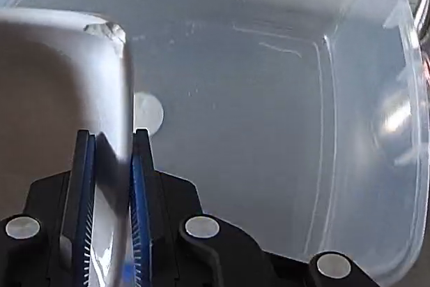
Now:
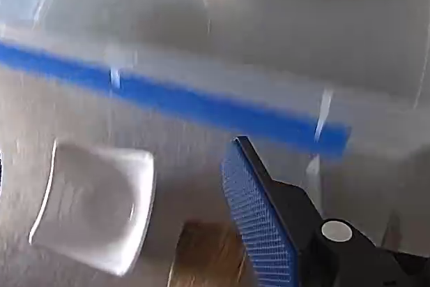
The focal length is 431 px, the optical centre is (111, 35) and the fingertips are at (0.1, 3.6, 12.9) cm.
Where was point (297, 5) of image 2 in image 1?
[197, 145]
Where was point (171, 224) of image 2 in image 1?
out of view
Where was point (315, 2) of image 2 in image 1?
[214, 142]
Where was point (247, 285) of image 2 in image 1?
out of view
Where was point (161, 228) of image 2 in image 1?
out of view
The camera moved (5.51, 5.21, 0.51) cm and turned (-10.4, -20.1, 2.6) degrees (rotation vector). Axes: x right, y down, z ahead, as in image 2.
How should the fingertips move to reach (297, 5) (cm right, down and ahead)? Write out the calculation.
Same point in image 1: (197, 145)
Lens distortion: too large to triangulate
Depth ≈ 31.9 cm
Right of the camera ≈ 14.7 cm
Down from the camera ≈ -2.4 cm
From the fingertips = (right, down, depth) - fingertips = (14.7, -2.4, 31.9) - (0.1, 3.6, 12.9) = (14.6, -6.0, 19.0) cm
Is that point where the fingertips would close? no
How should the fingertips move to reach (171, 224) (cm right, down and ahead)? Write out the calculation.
Same point in image 1: out of view, so can't triangulate
Depth ≈ 28.3 cm
Right of the camera ≈ 4.2 cm
Down from the camera ≈ 13.4 cm
From the fingertips = (right, down, depth) - fingertips = (4.2, 13.4, 28.3) - (0.1, 3.6, 12.9) = (4.1, 9.8, 15.4) cm
Is that point where the fingertips would close? no
